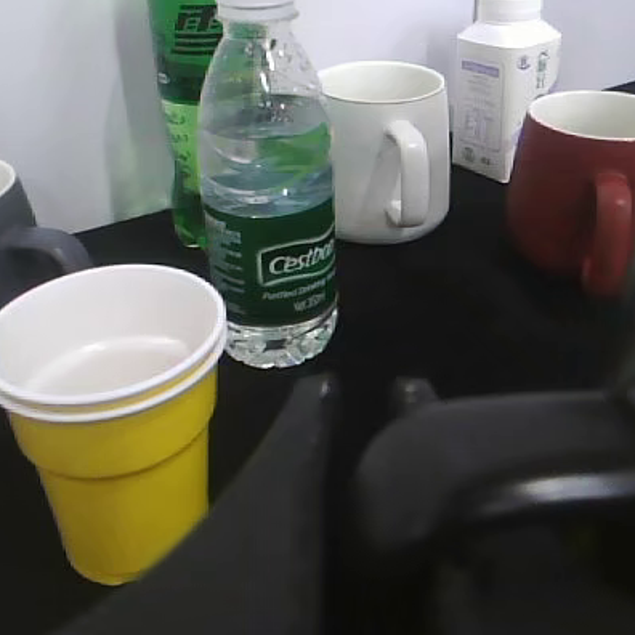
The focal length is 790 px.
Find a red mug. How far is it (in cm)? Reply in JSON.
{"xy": [594, 178], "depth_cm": 39.4}
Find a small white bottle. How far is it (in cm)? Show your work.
Pixel: (507, 82)
Endpoints: (454, 80), (550, 88)
Size in the image = √((550 - 454)² + (88 - 80)²) = 96 px
Real size ≈ 6.7 cm
Distance = focal length · real size / size in the image = 790 · 6.7 / 96 = 55.1 cm
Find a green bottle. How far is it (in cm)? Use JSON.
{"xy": [198, 26], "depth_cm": 39.0}
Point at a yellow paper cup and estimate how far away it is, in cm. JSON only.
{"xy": [113, 411], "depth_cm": 22.0}
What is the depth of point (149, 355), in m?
0.26
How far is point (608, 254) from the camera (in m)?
0.38
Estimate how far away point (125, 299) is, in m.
0.27
